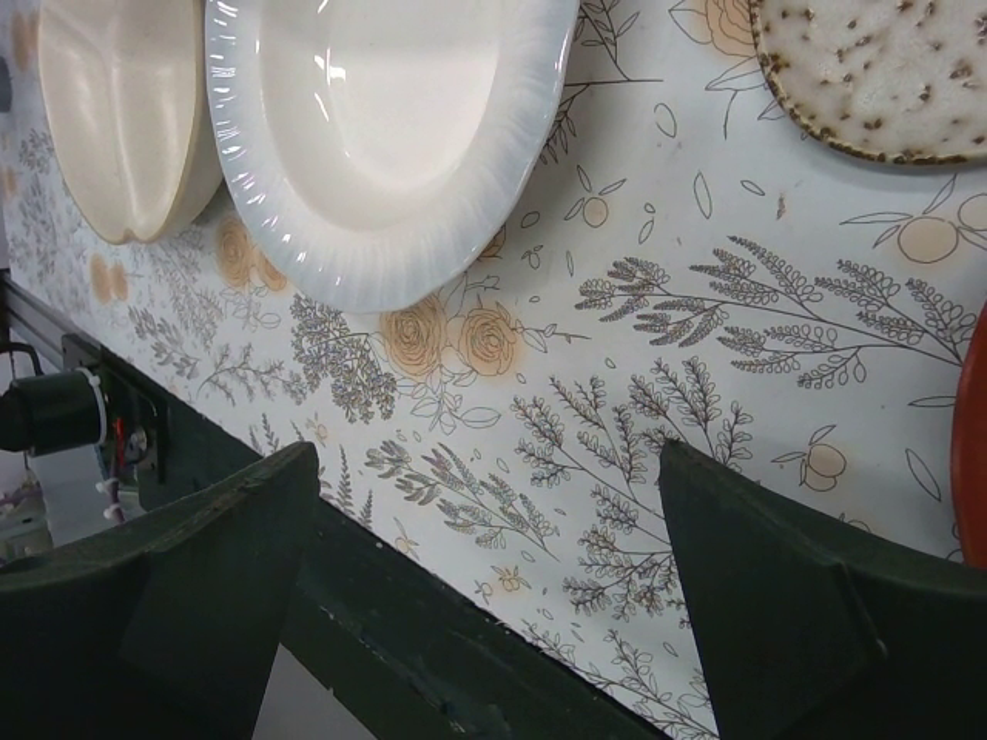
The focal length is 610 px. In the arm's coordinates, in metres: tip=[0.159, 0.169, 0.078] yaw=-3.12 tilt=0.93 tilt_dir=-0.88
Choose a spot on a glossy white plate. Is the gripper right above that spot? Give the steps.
Glossy white plate: at (381, 124)
Where the gripper would land: (620, 406)
Error right in the image ≈ -0.101 m
Error up in the image ≈ 0.099 m
Image right, in the arm's axes = (cos(yaw), sin(yaw)) = (cos(-3.12), sin(-3.12)) = (-1.000, -0.022)
Image up, in the arm's axes = (-sin(yaw), cos(yaw)) = (0.022, -1.000)
Move = error right × image right + error up × image up = -0.101 × (-1.000, -0.022) + 0.099 × (0.022, -1.000) = (0.103, -0.097) m
New position = tip + move = (0.159, 0.169) + (0.103, -0.097) = (0.262, 0.072) m
Length of the move = √(0.103² + (-0.097)²) = 0.141 m
Lined up (within 0.02 m)? 0.141 ≥ 0.02, so no
